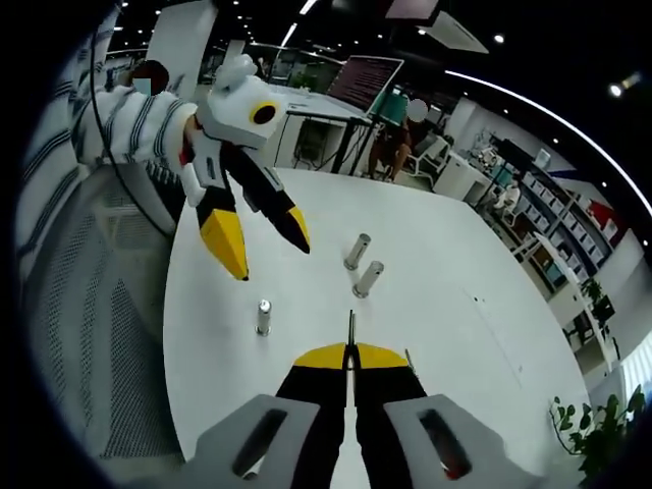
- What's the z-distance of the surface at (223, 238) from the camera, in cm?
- Depth: 11.2cm.
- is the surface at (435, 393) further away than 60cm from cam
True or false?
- false
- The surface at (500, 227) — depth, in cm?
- I'd say 346.8cm.
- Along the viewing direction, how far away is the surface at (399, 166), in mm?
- Estimated at 2113mm.
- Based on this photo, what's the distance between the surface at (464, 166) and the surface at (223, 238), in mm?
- Roughly 3531mm in a straight line.
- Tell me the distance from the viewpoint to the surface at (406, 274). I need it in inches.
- 15.9in or so.
